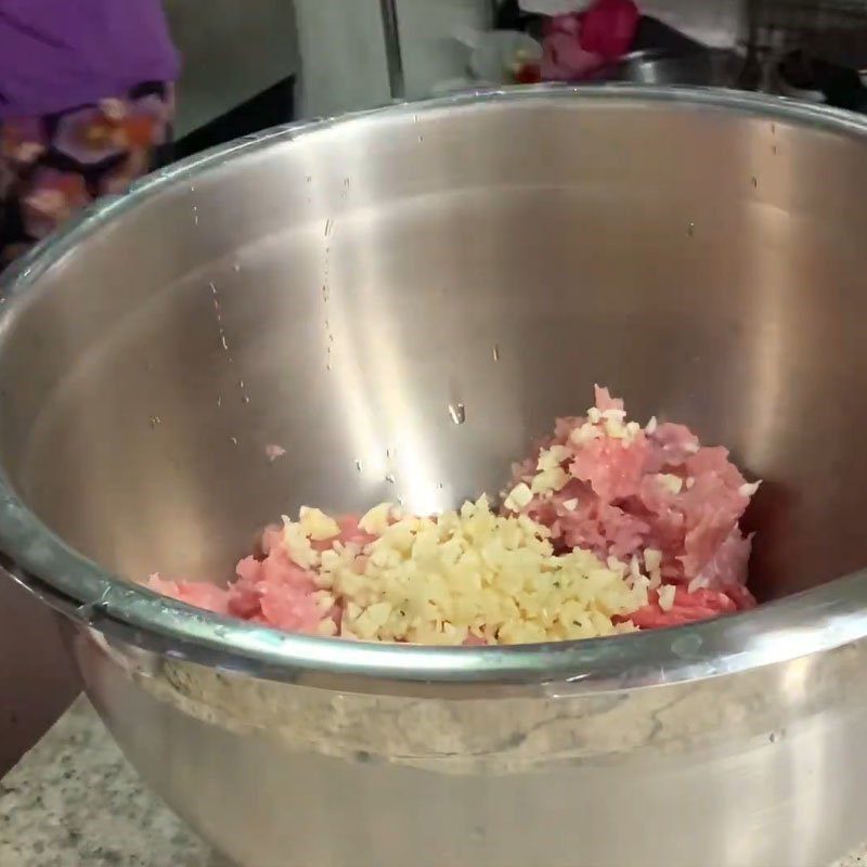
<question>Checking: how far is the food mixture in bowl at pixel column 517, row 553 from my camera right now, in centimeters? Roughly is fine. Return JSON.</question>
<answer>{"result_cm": 50}</answer>
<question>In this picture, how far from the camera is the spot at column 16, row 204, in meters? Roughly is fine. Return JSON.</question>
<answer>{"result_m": 0.62}</answer>
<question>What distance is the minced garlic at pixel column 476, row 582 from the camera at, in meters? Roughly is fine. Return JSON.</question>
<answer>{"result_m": 0.49}</answer>
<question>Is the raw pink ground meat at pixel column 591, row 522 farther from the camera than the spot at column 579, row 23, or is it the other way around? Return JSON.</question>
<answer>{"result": "spot at column 579, row 23"}</answer>
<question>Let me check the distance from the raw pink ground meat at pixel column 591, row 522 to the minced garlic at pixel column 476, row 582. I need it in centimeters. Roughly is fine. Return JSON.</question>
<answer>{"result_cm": 5}</answer>
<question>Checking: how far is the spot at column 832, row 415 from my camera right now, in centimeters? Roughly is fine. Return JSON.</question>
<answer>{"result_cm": 50}</answer>
